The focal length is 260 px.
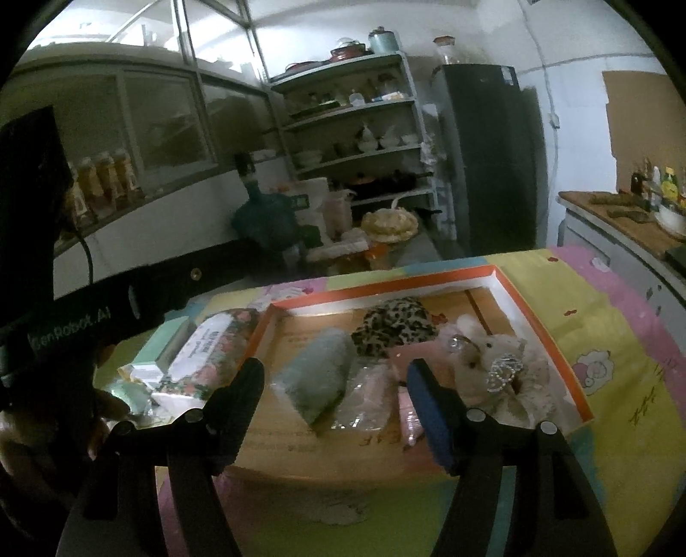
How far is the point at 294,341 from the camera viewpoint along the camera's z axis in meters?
0.314

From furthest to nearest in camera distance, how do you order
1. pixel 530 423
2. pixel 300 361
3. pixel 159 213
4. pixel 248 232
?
1. pixel 248 232
2. pixel 159 213
3. pixel 300 361
4. pixel 530 423

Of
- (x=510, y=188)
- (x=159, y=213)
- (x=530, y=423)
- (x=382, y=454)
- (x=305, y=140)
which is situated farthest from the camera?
(x=305, y=140)

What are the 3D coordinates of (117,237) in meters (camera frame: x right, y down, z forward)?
(-0.558, -0.138, 0.485)

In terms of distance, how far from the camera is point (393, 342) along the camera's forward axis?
23.5 cm

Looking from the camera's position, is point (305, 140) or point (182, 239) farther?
point (305, 140)

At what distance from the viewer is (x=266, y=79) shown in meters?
1.427

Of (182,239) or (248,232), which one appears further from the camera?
(248,232)

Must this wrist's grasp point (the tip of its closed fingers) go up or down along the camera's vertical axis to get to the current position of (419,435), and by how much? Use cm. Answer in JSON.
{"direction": "down", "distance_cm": 5.4}

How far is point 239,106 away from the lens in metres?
1.341

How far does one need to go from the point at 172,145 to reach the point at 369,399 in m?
1.141

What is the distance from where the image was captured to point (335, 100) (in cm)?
149.9

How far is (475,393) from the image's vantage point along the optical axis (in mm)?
145

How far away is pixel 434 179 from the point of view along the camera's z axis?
1.752m

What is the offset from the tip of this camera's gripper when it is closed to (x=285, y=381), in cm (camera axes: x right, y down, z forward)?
(-4.0, 3.1, 5.9)

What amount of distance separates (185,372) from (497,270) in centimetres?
36.5

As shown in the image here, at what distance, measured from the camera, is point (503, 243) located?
1710mm

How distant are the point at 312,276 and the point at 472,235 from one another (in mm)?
1293

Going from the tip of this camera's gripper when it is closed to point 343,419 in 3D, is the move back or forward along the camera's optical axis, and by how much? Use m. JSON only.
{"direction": "forward", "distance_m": 0.051}

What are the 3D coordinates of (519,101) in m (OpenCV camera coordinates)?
(1.214, -1.279, 1.092)

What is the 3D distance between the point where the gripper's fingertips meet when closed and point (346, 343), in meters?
0.090

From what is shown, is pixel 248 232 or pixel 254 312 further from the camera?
pixel 248 232

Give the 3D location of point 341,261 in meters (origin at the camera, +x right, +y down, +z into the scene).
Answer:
(0.012, -0.121, 1.030)

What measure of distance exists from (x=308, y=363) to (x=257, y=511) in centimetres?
13.3

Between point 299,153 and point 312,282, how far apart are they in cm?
178.7

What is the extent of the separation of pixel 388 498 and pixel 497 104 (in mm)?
1975

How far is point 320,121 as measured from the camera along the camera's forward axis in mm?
1664
